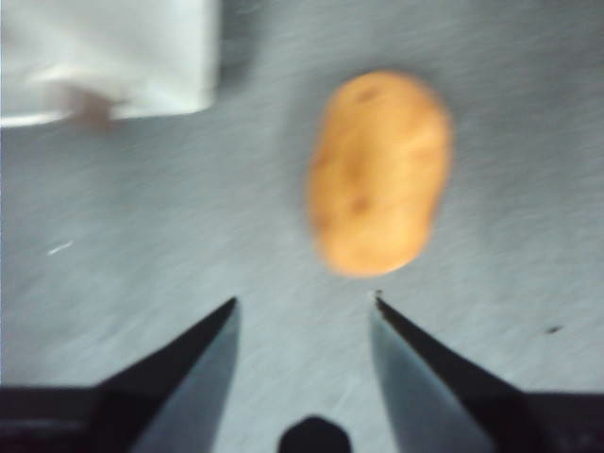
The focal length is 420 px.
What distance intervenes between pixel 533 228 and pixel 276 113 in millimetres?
152

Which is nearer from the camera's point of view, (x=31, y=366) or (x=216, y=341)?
(x=216, y=341)

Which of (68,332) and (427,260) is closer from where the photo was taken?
(427,260)

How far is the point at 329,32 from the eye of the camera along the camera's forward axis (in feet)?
0.794

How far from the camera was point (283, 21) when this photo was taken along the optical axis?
0.249 meters

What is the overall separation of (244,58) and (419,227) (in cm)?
14.7

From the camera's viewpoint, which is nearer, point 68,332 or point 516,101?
point 516,101

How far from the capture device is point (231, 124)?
254 mm

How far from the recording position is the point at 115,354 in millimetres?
268

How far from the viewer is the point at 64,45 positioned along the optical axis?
0.460 feet

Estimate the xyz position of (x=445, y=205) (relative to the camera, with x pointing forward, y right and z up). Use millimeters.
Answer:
(226, 72, 11)

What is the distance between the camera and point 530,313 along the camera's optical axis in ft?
0.706

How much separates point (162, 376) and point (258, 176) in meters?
0.176

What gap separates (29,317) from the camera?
0.931 ft

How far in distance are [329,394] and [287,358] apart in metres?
0.031

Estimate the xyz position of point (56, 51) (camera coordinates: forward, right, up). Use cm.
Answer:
(14.3, -8.5, 5.8)

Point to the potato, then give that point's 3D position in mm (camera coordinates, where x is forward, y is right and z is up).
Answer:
(379,173), at (187, 31, 23)

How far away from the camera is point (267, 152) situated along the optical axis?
249 mm
